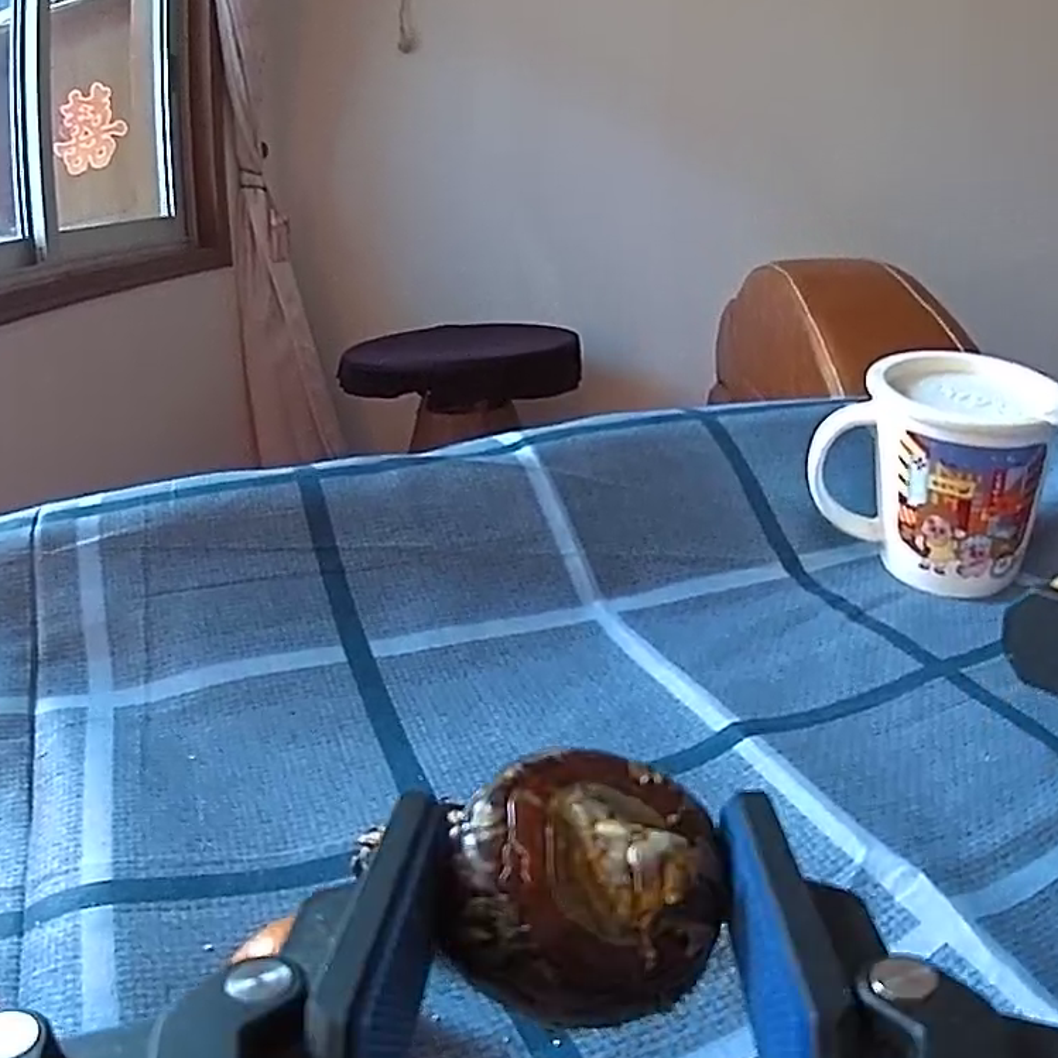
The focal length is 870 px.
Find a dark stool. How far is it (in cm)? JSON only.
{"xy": [468, 372], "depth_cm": 196.2}
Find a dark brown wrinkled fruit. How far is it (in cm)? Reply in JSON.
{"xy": [586, 889], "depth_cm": 10.1}
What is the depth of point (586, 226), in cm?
228.2
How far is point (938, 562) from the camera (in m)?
0.383
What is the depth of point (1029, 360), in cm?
229.2
